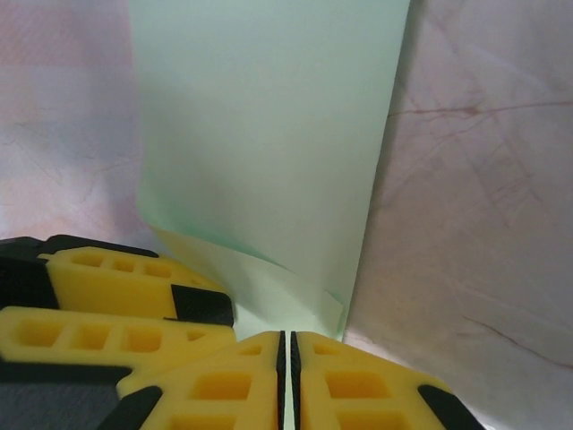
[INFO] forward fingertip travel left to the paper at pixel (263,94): 2.8 cm.
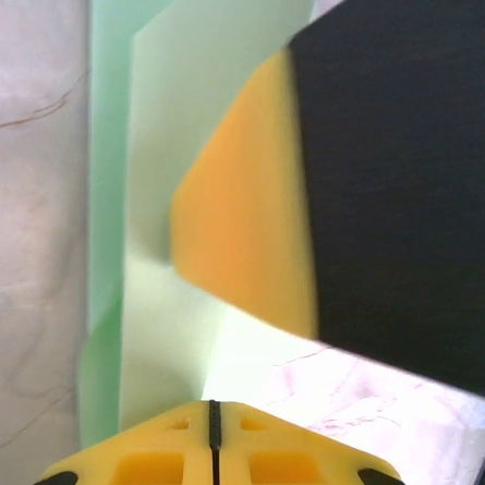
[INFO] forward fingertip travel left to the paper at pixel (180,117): 4.3 cm.
